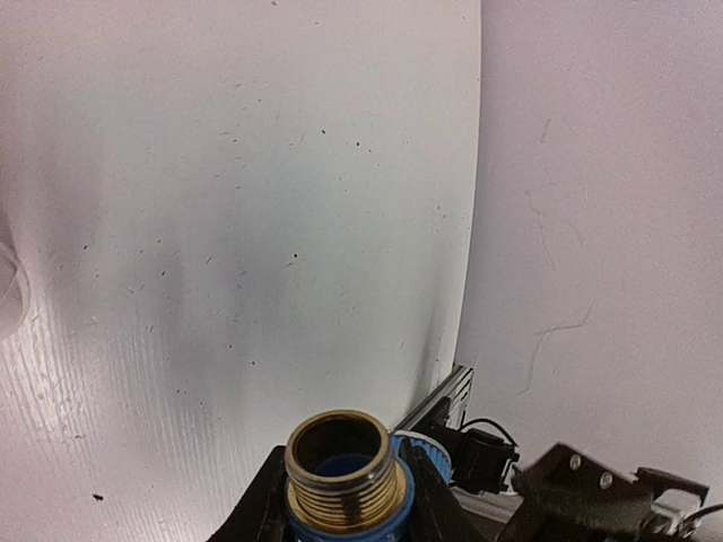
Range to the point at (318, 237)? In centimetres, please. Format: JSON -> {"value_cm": 29.8}
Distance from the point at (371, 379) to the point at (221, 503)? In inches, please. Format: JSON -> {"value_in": 8.4}
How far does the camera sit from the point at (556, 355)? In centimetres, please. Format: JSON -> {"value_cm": 58.9}
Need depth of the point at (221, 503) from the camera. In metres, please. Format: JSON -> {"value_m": 0.247}
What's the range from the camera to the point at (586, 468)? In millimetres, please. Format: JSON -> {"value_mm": 164}
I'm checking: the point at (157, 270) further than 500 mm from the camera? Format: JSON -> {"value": false}
